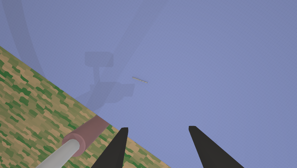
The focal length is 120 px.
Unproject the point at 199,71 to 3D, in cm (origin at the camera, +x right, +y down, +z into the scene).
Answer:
(17.7, -4.5, 40.3)

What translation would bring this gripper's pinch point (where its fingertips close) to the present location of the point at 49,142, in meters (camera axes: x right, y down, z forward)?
(-1.095, 0.598, 1.139)

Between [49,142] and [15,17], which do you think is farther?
[49,142]

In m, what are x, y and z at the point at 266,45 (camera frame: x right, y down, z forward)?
(0.398, -0.131, 0.388)

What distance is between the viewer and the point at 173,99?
1.354 ft

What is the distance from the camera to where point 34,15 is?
41.8cm

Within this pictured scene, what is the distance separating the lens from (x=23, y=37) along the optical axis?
0.424 meters

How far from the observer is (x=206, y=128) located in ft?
1.355

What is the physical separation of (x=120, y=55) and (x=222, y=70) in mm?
362

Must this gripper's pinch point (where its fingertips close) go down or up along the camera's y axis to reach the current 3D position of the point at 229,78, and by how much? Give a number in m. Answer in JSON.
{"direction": "up", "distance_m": 0.068}

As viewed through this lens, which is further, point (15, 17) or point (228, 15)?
point (15, 17)

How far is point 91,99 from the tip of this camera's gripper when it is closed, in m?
0.376

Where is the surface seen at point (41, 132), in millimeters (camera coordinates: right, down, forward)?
(-1166, 529, 1257)

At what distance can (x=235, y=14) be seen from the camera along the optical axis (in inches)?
15.23

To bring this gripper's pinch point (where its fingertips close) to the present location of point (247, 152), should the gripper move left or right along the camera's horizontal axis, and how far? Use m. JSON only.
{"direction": "right", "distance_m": 0.344}

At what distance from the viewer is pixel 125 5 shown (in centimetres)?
40.1

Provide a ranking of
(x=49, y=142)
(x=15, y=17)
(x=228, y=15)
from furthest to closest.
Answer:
(x=49, y=142), (x=15, y=17), (x=228, y=15)

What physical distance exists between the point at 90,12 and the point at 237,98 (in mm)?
597

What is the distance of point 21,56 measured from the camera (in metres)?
0.428

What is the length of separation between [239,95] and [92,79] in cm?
52.6

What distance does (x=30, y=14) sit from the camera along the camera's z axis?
0.418 m

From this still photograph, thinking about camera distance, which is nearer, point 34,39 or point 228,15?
point 228,15

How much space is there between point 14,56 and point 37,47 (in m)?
1.295

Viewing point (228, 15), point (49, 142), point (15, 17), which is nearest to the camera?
point (228, 15)

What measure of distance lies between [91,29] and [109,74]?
17.1cm

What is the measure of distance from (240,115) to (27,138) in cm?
192.3

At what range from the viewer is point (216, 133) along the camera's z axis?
0.413 metres
